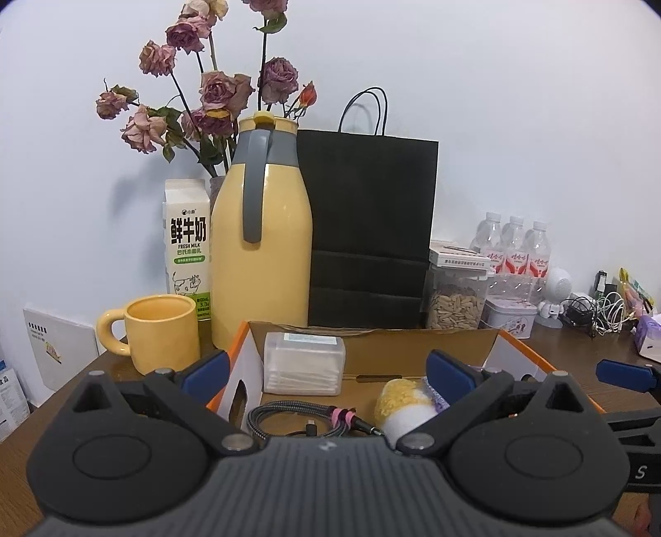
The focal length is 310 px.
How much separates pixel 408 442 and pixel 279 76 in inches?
17.60

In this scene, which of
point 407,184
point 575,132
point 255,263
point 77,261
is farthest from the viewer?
point 77,261

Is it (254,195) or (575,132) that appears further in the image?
(575,132)

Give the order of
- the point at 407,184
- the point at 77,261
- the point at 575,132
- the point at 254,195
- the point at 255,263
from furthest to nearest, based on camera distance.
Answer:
the point at 77,261
the point at 575,132
the point at 407,184
the point at 255,263
the point at 254,195

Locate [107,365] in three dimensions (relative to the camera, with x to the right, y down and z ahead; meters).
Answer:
(-0.287, 0.116, 0.311)

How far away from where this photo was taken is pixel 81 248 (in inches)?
24.63

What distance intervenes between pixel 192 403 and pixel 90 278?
82.9 cm

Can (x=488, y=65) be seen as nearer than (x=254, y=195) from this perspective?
No

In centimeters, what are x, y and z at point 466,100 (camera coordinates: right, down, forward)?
(28.7, -36.6, 52.2)

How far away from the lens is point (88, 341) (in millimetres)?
683

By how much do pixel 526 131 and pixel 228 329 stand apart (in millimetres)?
704

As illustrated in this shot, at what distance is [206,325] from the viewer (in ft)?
1.539

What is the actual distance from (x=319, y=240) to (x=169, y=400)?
44.0cm

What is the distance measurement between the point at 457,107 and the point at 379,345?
50.8cm

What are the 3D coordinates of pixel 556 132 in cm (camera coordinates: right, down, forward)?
(53.7, -33.8, 51.9)

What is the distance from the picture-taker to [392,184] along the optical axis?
46.9cm

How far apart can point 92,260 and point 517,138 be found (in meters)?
1.067

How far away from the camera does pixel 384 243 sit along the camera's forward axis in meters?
0.491

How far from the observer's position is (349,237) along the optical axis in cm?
49.6

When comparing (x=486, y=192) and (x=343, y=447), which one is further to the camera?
(x=486, y=192)

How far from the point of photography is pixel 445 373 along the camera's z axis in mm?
120

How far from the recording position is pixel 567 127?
1.678ft

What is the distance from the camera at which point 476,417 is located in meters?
0.066
